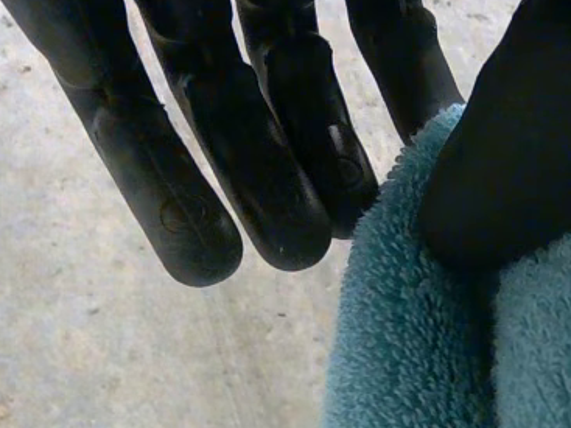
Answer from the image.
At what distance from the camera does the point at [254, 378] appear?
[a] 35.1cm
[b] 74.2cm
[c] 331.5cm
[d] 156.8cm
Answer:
[b]
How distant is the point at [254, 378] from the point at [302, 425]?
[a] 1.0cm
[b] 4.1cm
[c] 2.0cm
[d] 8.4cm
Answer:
[d]
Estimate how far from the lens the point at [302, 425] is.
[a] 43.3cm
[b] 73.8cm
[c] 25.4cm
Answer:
[b]
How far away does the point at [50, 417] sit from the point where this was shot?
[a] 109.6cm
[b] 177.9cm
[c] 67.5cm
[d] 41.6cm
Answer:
[c]
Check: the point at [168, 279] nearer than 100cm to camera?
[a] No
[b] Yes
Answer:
[b]
